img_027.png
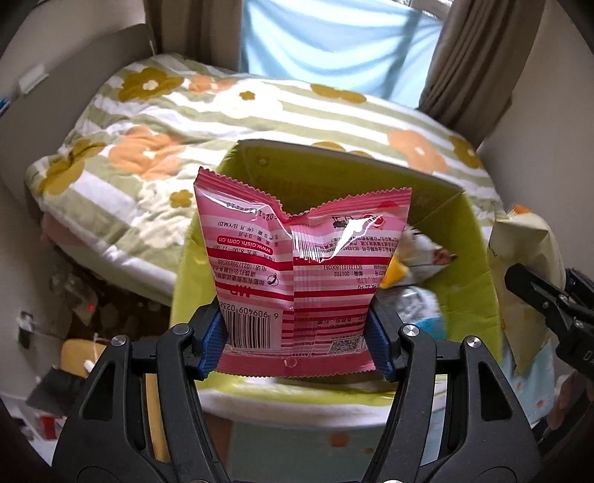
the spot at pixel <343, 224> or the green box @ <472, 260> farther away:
green box @ <472, 260>
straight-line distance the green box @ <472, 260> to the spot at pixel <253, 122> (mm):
775
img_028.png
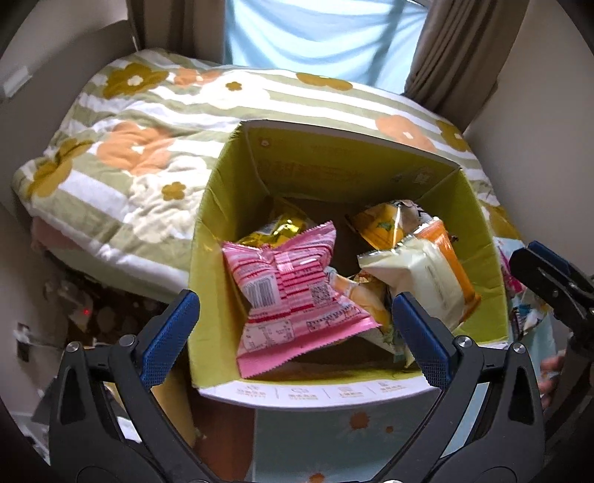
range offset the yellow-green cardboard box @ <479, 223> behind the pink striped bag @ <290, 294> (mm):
56
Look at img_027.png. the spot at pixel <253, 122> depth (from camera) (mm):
751
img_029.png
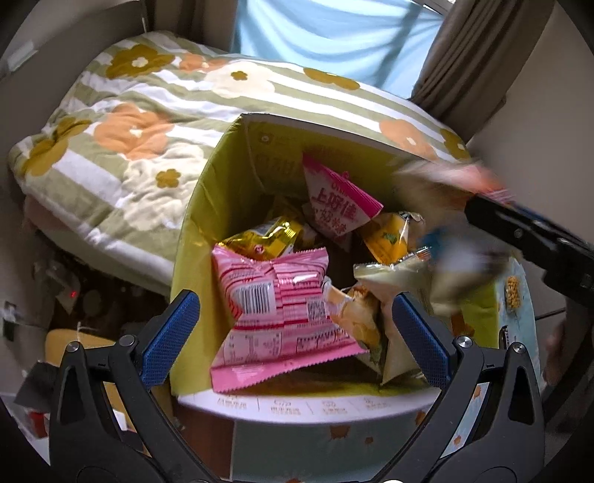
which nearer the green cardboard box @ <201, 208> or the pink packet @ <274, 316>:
pink packet
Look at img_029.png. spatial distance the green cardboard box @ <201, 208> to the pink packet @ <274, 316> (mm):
100
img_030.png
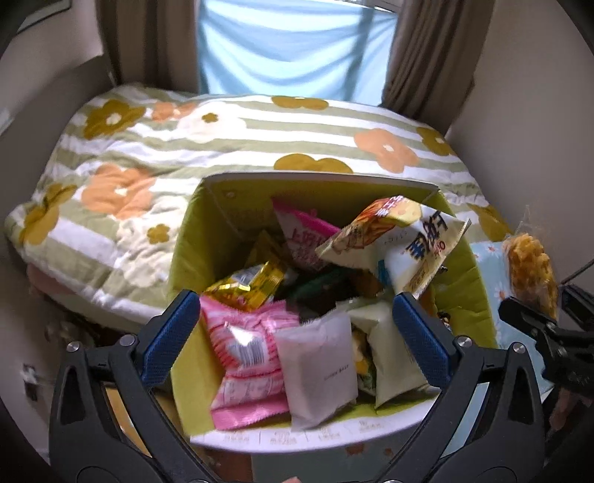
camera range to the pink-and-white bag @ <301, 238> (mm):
257
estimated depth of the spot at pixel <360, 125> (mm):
913
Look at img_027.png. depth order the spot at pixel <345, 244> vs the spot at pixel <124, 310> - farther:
spot at pixel <124, 310>
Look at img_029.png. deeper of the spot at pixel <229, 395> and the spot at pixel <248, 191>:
spot at pixel <248, 191>
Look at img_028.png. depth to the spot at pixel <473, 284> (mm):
216
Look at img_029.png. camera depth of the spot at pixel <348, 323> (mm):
186
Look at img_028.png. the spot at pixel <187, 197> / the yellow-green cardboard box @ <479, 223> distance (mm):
575
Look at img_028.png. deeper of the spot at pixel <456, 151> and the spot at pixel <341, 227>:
spot at pixel <456, 151>
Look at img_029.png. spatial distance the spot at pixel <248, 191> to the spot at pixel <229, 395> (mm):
218
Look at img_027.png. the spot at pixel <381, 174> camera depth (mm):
245
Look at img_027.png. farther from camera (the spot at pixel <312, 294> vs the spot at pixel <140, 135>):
spot at pixel <140, 135>
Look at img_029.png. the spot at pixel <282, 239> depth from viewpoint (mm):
227
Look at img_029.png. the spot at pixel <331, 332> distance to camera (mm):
154
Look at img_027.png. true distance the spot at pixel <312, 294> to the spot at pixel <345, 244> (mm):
25
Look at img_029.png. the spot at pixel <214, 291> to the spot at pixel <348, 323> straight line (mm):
118
